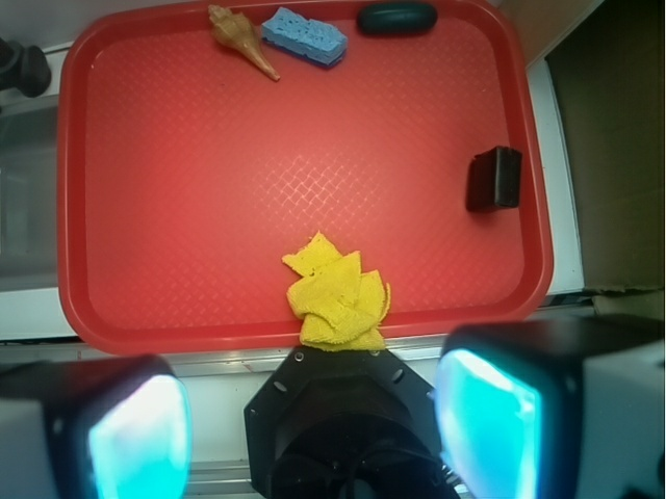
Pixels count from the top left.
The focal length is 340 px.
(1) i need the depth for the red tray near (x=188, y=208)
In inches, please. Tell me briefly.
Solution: Looks like 11.8 inches.
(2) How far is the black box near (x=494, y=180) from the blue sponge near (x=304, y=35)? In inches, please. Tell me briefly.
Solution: Approximately 8.2 inches.
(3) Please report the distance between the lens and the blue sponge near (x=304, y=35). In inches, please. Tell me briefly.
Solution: About 11.8 inches from the camera.
